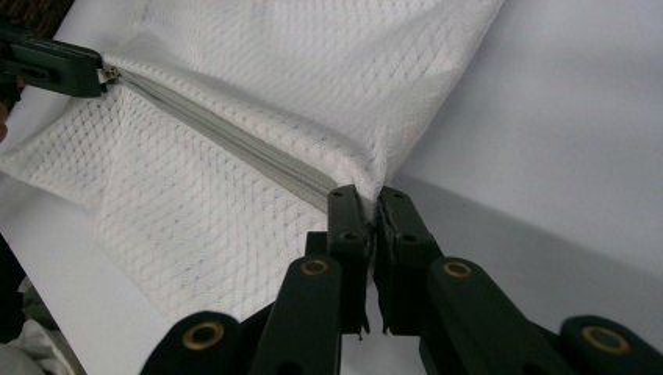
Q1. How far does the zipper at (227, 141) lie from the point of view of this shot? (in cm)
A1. approx. 16.7 cm

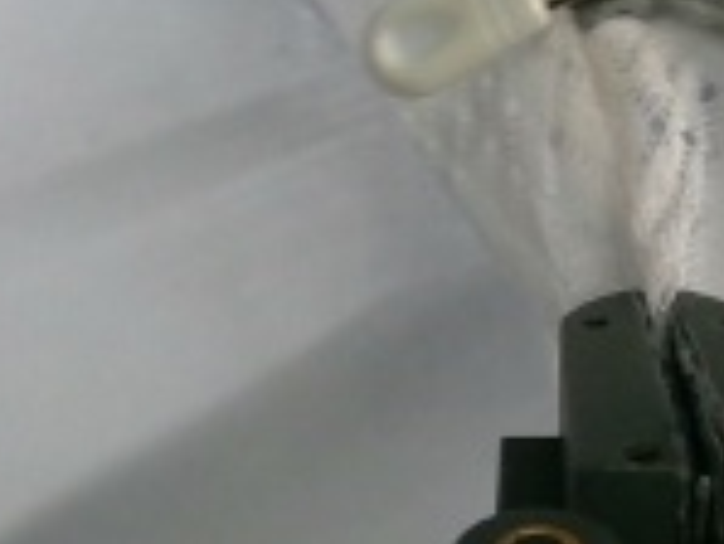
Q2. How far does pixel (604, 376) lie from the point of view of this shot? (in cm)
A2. approx. 9.0 cm

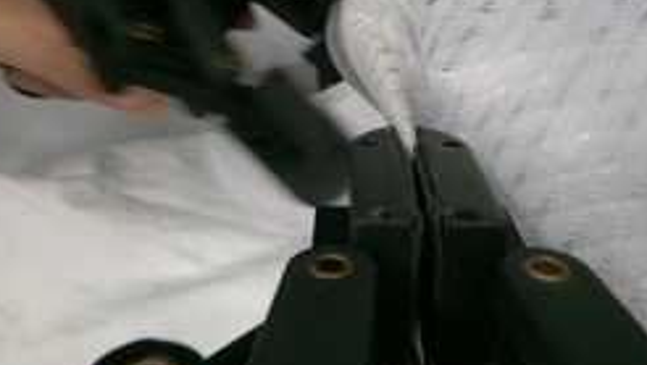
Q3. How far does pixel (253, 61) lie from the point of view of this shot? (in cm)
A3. approx. 27.2 cm

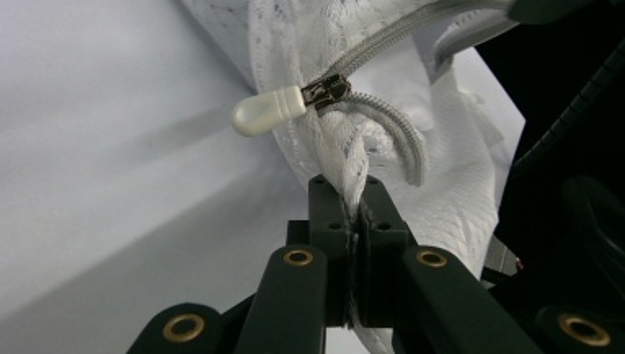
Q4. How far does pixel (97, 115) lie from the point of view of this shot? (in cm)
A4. approx. 10.9 cm

